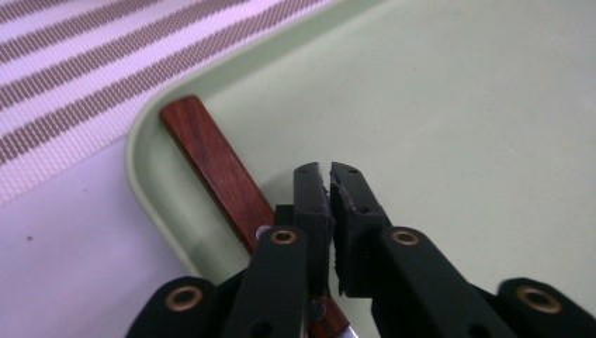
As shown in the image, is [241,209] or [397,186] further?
[397,186]

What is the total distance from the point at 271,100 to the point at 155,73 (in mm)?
54

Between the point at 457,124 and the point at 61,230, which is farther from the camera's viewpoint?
the point at 457,124

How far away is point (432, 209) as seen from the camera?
0.121 meters

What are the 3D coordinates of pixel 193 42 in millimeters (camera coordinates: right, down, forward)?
(-50, -60, 145)

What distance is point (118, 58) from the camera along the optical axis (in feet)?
0.445

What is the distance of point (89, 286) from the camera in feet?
0.316

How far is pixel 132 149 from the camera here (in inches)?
4.14

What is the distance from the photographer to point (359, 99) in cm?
14.0

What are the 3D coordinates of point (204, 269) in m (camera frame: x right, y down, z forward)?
(-0.030, 0.033, 0.098)

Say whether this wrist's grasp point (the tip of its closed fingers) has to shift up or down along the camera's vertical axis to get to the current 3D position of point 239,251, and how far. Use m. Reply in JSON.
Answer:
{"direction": "down", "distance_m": 0.022}

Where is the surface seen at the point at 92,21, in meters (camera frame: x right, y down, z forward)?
(-0.097, -0.069, 0.142)

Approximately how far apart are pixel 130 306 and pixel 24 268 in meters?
0.035

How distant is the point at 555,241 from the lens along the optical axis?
0.122 meters

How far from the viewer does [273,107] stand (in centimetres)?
13.2

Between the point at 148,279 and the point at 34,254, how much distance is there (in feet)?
0.122

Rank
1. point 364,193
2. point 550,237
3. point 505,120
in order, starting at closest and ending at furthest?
point 364,193 < point 550,237 < point 505,120

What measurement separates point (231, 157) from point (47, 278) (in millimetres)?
69

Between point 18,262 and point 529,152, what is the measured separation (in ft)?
0.672

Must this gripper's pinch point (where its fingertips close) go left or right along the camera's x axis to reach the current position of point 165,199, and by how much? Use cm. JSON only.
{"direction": "left", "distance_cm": 5.7}

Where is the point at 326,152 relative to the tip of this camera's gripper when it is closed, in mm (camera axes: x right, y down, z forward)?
(2, -13, 13)

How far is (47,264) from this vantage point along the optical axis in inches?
3.83

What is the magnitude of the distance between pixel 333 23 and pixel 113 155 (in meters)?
0.120

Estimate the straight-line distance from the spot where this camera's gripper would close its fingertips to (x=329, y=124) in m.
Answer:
0.032

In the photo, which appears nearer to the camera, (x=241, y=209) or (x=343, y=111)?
(x=241, y=209)

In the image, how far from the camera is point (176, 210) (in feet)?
0.347

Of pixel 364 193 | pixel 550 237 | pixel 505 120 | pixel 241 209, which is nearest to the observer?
pixel 364 193
